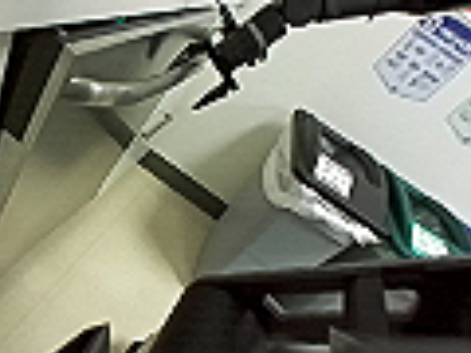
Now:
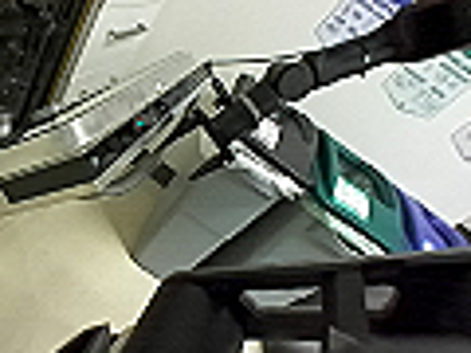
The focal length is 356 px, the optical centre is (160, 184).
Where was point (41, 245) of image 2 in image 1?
[103, 285]
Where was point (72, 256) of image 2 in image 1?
[133, 296]
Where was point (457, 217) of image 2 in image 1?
out of view
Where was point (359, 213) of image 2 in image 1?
hidden
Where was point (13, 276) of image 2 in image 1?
[82, 319]
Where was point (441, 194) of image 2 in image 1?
out of view
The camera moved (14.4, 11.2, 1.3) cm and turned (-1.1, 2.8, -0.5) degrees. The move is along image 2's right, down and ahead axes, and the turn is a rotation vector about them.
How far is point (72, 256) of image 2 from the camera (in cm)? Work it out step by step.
In image 1: (133, 296)
Lens distortion: small
With the camera's turn undone = (133, 296) rotated by (1.1, -2.8, 0.5) degrees = (115, 289)
Shift in x = 115 - 72 = 43 px
Pixels from centre = 115 - 160 = -45 px
Depth = (focal length * move right - pixels from centre * move ahead) / shift = (356 * 14.4 - (-45) * 1.3) / 43 = (5126.4 - (-58.5)) / 43 = 5184.9 / 43 = 120.6 cm
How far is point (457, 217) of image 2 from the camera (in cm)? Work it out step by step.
In image 1: out of view, so can't triangulate
Depth ≈ 136.9 cm
